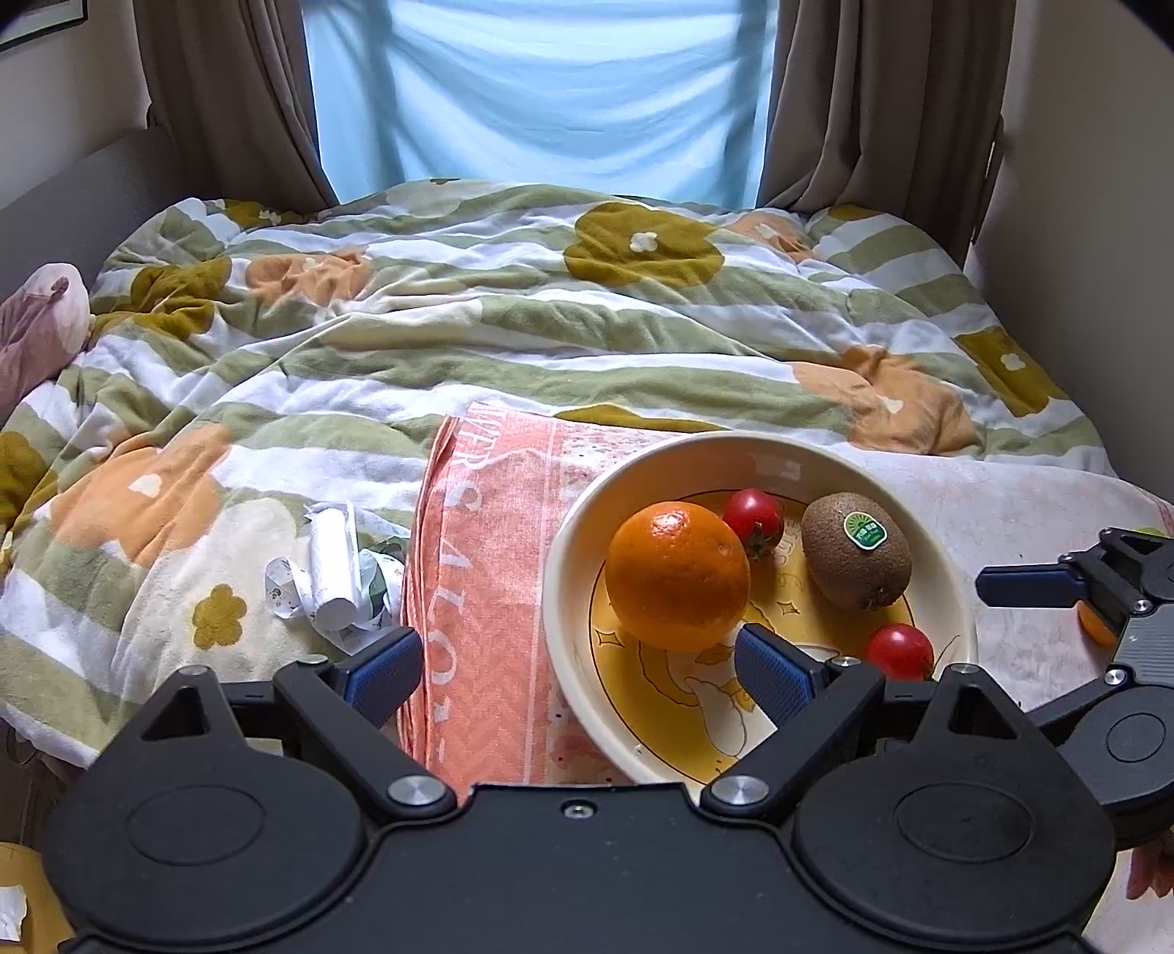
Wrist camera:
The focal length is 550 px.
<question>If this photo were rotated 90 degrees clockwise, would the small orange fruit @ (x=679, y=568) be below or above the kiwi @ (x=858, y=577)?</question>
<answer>Above</answer>
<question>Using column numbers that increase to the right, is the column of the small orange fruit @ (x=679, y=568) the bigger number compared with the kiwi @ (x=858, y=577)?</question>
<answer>No</answer>
